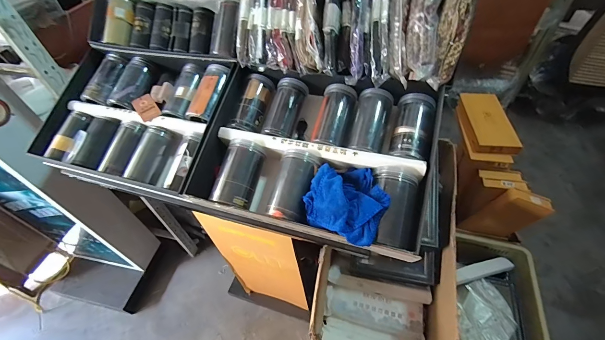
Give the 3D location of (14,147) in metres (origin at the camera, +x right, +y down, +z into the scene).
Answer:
(-0.763, -0.059, 0.761)

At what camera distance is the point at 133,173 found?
551mm

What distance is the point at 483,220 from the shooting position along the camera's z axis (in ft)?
3.562

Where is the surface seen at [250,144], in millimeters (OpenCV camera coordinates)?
(-94, -46, 520)

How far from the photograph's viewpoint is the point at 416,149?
46.3 cm

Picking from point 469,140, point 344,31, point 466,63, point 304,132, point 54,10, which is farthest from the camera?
point 466,63

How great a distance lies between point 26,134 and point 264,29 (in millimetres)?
745

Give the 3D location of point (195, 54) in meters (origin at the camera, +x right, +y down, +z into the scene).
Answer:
(-0.225, -0.242, 0.604)

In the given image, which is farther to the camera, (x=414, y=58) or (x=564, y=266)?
(x=564, y=266)

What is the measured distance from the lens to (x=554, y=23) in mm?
1486

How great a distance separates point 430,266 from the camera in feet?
2.786

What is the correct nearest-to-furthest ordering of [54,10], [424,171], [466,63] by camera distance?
1. [424,171]
2. [54,10]
3. [466,63]

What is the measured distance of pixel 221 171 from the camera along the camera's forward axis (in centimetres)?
50.4

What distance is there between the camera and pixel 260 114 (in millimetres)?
568

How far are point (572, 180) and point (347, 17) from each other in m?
1.777

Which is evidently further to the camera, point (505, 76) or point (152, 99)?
point (505, 76)

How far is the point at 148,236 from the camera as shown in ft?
4.767

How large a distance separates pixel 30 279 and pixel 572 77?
2.855 meters

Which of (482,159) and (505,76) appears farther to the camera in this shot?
(505,76)

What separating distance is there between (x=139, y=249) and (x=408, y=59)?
143.1 cm

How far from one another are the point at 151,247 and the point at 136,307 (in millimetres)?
293

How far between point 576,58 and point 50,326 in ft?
9.395

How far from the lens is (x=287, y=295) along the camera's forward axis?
41.45 inches
